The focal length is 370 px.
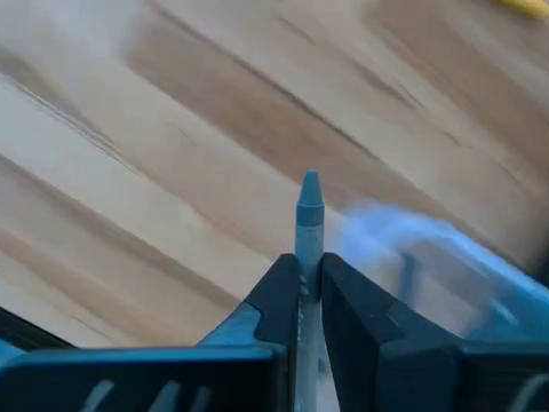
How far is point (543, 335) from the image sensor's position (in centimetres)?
27.1

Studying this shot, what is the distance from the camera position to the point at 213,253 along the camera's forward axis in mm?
248

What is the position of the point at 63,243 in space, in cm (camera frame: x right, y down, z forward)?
(-13.8, 2.4, 24.2)

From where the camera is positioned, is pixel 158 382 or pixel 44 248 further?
pixel 44 248

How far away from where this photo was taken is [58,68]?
216 millimetres

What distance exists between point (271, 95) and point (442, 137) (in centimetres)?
11.2

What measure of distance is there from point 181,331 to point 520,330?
250 mm

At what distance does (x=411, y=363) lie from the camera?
0.157 feet

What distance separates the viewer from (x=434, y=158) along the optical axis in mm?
239

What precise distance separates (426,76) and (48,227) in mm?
257

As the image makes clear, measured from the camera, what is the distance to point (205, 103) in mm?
225

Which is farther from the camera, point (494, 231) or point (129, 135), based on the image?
point (494, 231)

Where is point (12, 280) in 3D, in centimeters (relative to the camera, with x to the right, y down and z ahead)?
(-17.6, 5.0, 24.6)

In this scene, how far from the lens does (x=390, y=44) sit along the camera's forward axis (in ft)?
0.72

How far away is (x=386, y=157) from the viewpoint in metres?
0.24

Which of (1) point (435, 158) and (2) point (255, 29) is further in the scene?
(1) point (435, 158)

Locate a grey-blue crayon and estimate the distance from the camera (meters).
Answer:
[309,212], 0.096 meters

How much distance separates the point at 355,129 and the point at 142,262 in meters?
0.16
